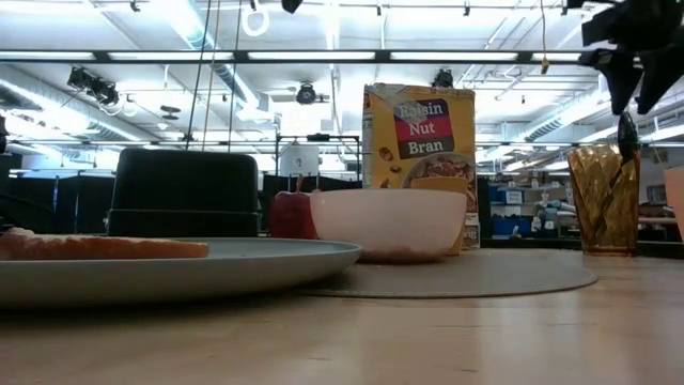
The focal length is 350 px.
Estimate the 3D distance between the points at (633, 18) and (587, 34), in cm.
5.3
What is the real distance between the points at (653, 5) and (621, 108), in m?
0.13
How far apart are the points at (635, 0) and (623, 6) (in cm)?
1.2
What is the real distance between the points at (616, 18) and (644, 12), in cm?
3.0
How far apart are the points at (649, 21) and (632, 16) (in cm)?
3.8
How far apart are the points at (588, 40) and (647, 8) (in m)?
0.06
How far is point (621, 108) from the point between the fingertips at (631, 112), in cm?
2.0
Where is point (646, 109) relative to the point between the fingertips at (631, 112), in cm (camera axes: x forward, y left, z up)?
-2.4, 0.0, -0.1
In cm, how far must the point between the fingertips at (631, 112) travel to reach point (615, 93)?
3.6
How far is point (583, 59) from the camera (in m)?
0.53
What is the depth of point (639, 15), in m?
0.41
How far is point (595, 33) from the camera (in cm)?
44.8
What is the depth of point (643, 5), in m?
0.41
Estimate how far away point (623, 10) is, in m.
0.41
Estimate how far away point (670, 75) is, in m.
0.44
